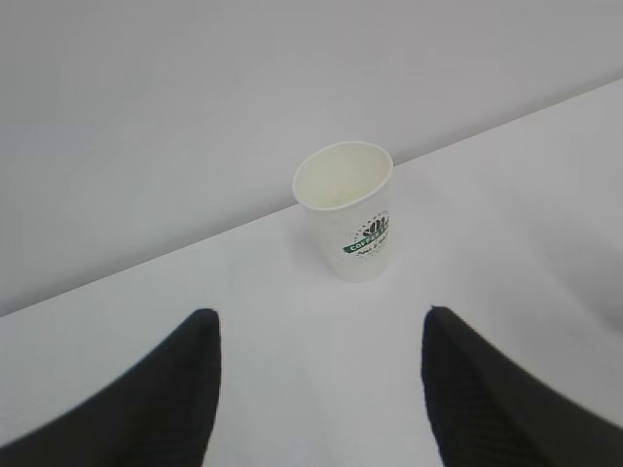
length (the paper cup)	12.8 centimeters
